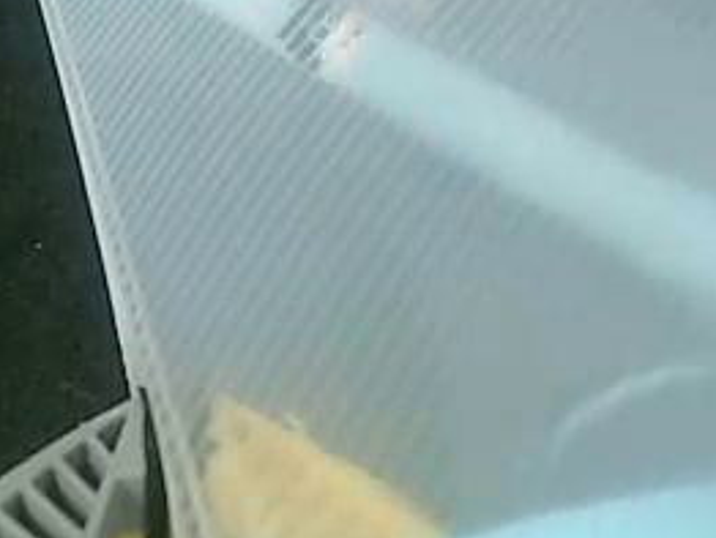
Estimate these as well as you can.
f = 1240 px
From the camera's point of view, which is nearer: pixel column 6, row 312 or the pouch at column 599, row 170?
The pouch at column 599, row 170
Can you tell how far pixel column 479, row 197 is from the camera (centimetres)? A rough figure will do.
18 centimetres
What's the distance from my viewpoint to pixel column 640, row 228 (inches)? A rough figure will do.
7 inches
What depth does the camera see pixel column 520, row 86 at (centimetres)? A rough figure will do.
19 centimetres
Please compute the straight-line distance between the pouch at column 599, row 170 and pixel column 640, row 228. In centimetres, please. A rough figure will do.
1 centimetre
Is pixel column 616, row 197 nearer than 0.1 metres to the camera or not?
Nope
